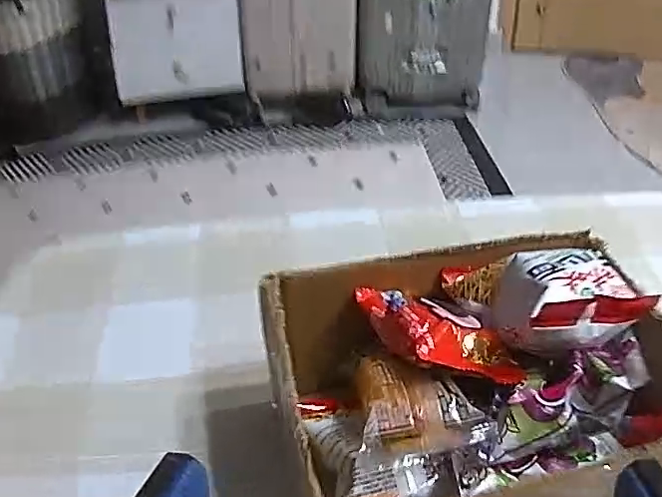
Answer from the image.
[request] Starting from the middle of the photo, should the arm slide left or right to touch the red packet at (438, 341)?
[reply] Right
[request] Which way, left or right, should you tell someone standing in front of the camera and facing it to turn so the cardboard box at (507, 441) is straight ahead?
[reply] Left
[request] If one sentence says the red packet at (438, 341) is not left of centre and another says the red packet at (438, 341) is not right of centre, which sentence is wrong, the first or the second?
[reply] The second
